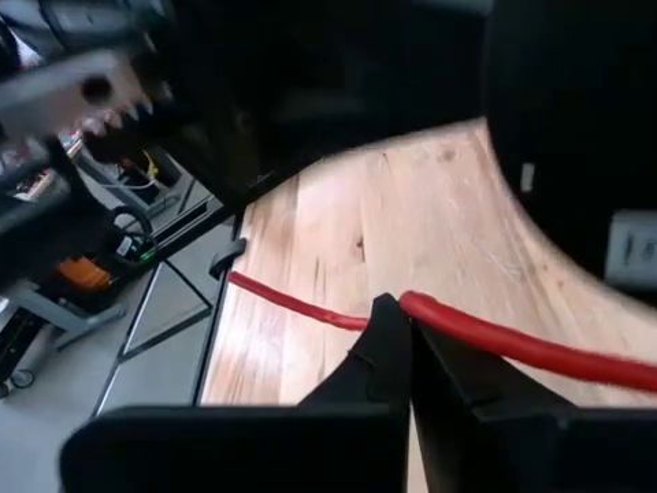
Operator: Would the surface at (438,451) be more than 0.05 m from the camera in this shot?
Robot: yes
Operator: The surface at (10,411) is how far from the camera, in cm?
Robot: 294 cm
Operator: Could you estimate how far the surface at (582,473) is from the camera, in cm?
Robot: 4 cm
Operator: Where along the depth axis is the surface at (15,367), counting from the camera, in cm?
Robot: 303 cm
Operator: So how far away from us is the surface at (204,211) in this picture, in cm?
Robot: 67 cm
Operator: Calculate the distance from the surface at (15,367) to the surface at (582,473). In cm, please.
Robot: 370 cm
